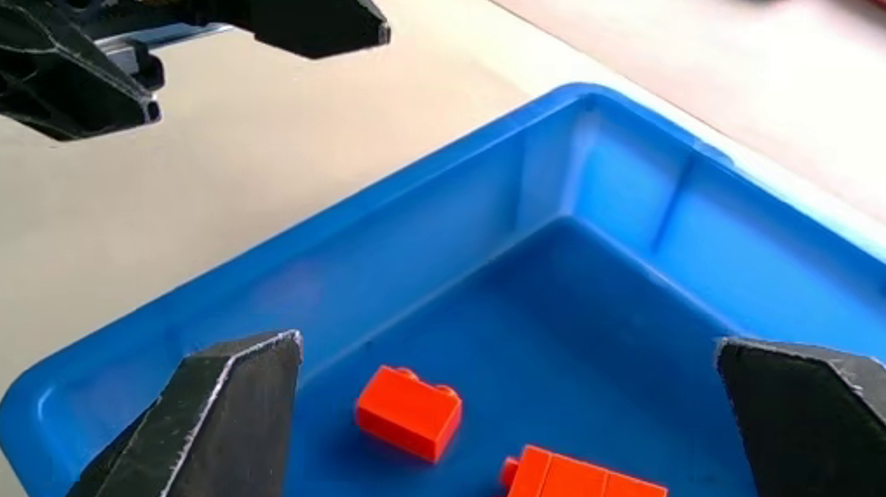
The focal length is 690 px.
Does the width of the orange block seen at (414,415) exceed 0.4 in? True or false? True
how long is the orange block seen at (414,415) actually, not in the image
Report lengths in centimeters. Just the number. 3.4
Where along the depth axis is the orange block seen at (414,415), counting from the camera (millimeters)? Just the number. 227
